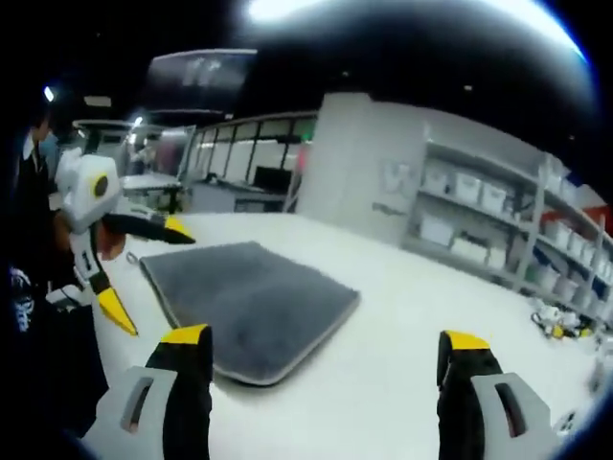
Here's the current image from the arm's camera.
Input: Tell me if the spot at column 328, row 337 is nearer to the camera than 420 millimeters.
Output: Yep
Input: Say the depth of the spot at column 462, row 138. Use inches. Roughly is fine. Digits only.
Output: 80
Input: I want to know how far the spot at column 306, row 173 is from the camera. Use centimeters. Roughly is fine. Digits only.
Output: 296
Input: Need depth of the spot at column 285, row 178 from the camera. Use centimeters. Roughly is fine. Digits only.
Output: 350
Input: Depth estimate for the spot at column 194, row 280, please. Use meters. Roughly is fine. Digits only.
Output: 0.31
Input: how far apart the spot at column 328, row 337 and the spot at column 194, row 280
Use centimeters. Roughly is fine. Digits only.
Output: 25
